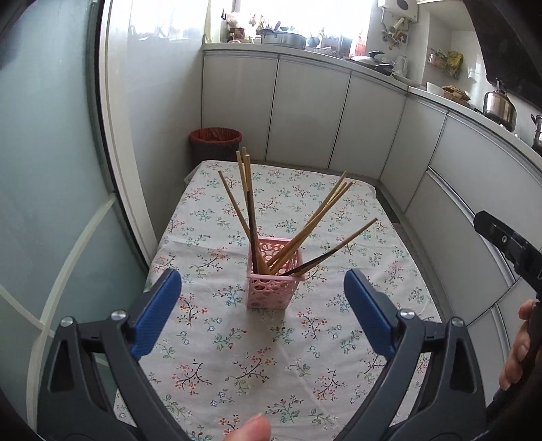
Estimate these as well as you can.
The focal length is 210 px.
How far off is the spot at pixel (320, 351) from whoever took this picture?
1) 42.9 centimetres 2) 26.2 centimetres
2
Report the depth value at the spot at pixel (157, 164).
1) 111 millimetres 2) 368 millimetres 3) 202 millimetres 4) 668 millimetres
4
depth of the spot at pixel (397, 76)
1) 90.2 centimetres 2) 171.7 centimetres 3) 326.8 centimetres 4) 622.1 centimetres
1
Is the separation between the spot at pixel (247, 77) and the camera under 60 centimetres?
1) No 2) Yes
1
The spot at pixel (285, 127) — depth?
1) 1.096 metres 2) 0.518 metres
1
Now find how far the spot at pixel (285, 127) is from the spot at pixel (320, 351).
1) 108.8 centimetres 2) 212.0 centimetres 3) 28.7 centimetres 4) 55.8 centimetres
1
